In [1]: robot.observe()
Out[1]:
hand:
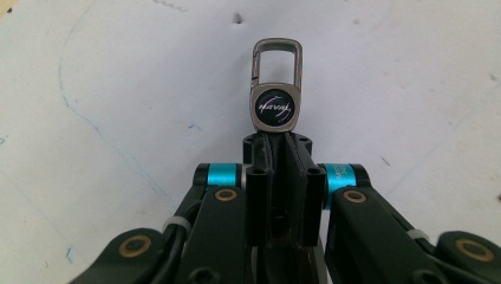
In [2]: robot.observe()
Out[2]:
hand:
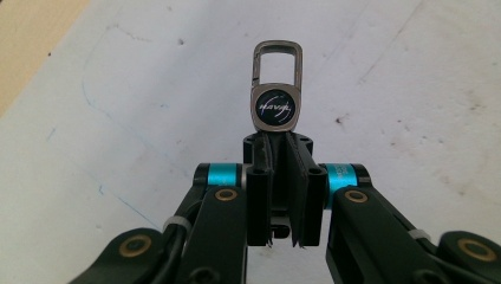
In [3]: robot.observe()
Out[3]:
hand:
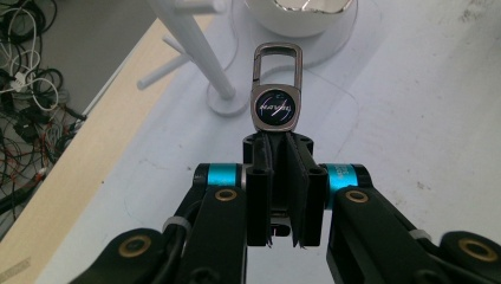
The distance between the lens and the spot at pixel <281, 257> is 30.2 centimetres.
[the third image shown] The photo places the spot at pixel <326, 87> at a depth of 33.2 centimetres.
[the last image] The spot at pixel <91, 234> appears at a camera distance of 33.4 centimetres.
